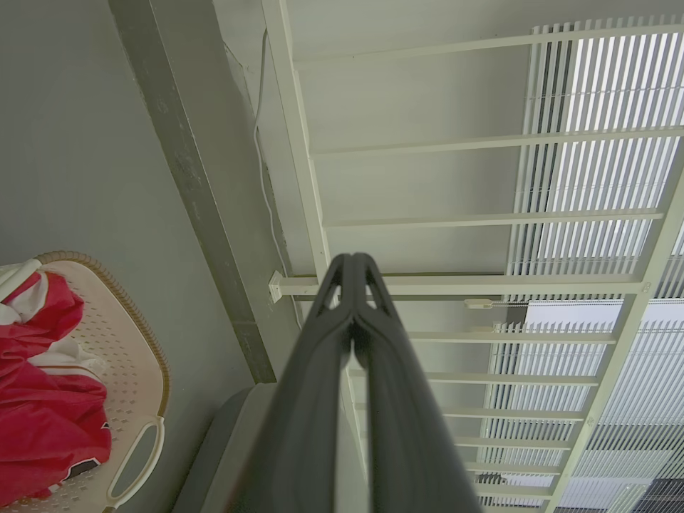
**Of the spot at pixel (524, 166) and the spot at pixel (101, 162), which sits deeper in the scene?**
Checking the spot at pixel (524, 166) against the spot at pixel (101, 162), the farther from the camera turns out to be the spot at pixel (524, 166).

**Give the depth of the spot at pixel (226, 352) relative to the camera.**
The estimated depth of the spot at pixel (226, 352) from the camera is 913mm.

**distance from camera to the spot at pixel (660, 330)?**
The distance between the lens and the spot at pixel (660, 330) is 1085mm.

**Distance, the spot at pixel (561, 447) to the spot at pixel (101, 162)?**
The distance separating the spot at pixel (561, 447) and the spot at pixel (101, 162) is roughly 1642mm.

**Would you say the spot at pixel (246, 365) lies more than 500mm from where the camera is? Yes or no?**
yes

